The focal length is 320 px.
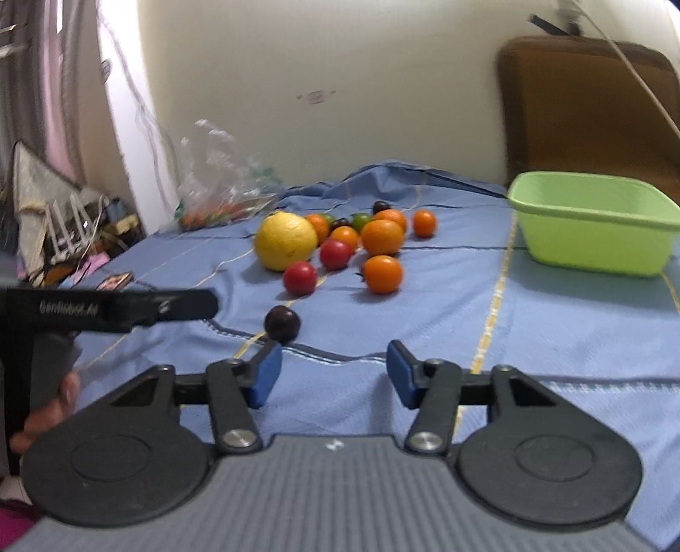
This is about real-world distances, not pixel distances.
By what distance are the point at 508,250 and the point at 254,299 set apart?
244mm

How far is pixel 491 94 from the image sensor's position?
1.389 feet

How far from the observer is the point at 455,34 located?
395 mm

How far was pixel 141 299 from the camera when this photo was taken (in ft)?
0.457

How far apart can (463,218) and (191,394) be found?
376mm

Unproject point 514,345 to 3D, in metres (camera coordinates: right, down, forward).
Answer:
(0.108, 0.043, 0.163)

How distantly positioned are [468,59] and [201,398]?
57.9cm

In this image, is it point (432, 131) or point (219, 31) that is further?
point (219, 31)

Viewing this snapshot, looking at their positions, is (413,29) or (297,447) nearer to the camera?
(297,447)

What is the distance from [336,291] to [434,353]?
115mm

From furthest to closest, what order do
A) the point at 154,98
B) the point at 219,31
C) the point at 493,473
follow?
1. the point at 154,98
2. the point at 219,31
3. the point at 493,473

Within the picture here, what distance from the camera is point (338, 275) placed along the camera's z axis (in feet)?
0.968

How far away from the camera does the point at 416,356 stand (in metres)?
0.178

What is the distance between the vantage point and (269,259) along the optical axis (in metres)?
0.320

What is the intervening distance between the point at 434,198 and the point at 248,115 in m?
0.482

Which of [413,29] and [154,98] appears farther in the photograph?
[154,98]

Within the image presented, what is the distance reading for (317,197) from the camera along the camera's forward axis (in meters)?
0.652

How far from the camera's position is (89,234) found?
74.0cm

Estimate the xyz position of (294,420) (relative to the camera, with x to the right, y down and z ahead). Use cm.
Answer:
(-2.0, 7.9, 15.6)

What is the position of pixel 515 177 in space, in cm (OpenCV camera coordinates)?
(31.2, -16.3, 45.9)

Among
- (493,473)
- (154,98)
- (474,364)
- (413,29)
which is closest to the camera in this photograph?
(493,473)

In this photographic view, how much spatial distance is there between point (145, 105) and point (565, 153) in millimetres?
1090

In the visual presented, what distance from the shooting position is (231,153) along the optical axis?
584 mm
